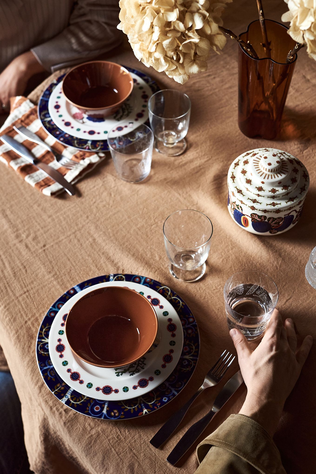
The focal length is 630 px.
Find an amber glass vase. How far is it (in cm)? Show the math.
Position in the image: (264, 80)
Opposite edges: (257, 135), (270, 20)
Size in pixels = √((270 - 257)² + (135 - 20)²) = 116 px
Real size ≈ 23.2 cm
Depth = focal length × real size / size in pixels = 630 × 23.2 / 116 = 126.0 cm
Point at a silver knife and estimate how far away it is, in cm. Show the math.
Position in the image: (205, 419)
Opposite edges: (169, 462), (240, 373)
Size in pixels = √((240 - 169)² + (462 - 373)²) = 114 px
Real size ≈ 17.7 cm
Depth = focal length × real size / size in pixels = 630 × 17.7 / 114 = 97.8 cm
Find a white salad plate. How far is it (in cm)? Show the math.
Position in the image: (123, 375)
Opposite edges: (54, 368), (183, 338)
Size in pixels = √((183 - 54)² + (368 - 338)²) = 132 px
Real size ≈ 21.6 cm
Depth = focal length × real size / size in pixels = 630 × 21.6 / 132 = 103.1 cm
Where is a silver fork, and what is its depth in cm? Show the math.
Position in the image: (181, 413)
Opposite edges: (153, 445), (232, 354)
Size in pixels = √((232 - 153)² + (445 - 354)²) = 121 px
Real size ≈ 19.2 cm
Depth = focal length × real size / size in pixels = 630 × 19.2 / 121 = 100.0 cm
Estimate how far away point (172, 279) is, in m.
1.15
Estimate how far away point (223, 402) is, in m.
1.00
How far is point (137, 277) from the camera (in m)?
1.14
